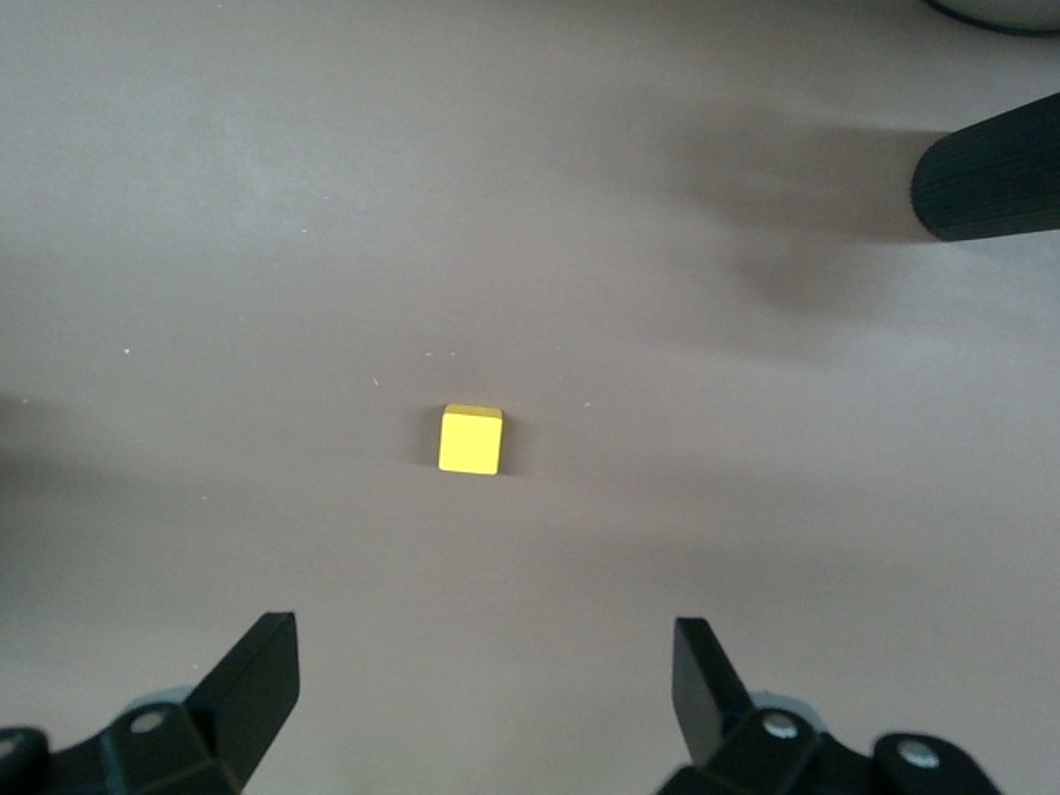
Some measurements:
Prompt: How wide do my fingers need to spread to hold the small bright yellow cube? In cm, please. No need to be exact. Write numbers in words.
Response: Five centimetres.

